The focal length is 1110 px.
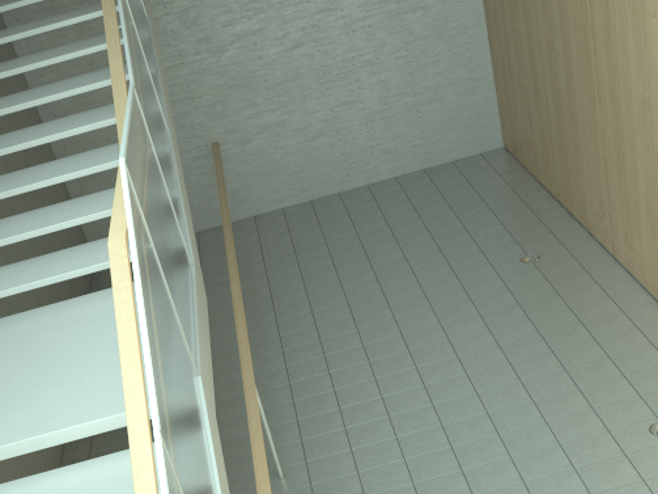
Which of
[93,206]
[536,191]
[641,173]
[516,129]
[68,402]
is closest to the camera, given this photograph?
[68,402]

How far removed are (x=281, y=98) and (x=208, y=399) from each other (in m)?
7.66

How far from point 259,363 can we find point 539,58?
12.4 ft

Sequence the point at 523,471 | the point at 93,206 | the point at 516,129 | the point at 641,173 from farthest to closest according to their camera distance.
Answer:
the point at 516,129, the point at 641,173, the point at 93,206, the point at 523,471

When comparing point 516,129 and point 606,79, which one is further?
point 516,129

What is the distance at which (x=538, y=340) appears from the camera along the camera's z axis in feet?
27.8

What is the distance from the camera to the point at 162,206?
6024 mm

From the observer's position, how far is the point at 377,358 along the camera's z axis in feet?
29.0

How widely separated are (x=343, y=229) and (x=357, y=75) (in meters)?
1.77

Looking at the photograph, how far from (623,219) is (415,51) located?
4.20 m

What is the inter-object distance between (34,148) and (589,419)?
655 centimetres

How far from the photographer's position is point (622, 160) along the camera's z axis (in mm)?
8835

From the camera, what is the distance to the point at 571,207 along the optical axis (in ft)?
34.9

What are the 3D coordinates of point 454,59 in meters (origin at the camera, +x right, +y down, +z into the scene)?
(1.33, -1.86, 12.71)

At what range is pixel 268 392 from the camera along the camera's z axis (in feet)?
28.7

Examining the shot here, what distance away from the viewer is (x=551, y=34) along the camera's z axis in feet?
33.3

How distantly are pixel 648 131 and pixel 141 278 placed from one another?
190 inches

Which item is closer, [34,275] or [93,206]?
[34,275]

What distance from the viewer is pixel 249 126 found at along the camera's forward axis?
12.7m

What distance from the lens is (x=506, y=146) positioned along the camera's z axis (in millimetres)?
12884

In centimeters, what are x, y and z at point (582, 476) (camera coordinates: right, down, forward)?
(154, 134, 662)

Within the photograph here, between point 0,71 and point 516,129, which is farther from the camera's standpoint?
point 516,129

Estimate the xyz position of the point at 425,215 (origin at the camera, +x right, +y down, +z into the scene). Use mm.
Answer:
(967, -280, 11620)
